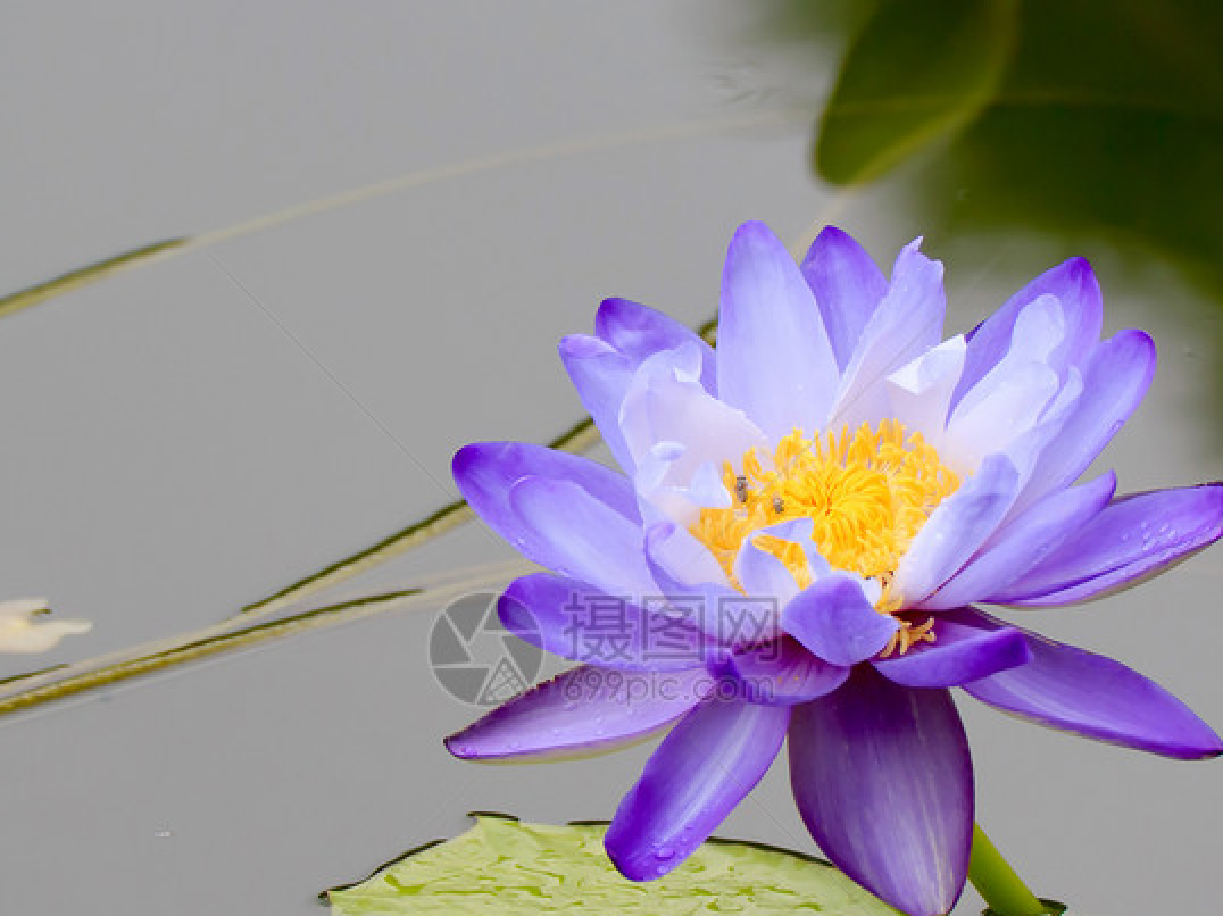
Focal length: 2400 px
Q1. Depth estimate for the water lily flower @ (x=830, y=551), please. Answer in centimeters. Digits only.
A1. 35.2

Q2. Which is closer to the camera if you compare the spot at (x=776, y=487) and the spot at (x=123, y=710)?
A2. spot at (x=776, y=487)

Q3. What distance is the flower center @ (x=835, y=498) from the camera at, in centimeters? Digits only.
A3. 35.5

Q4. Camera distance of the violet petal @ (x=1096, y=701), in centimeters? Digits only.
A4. 33.7

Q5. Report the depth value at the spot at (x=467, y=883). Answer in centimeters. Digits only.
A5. 37.1

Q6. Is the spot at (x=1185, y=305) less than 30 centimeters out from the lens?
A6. No

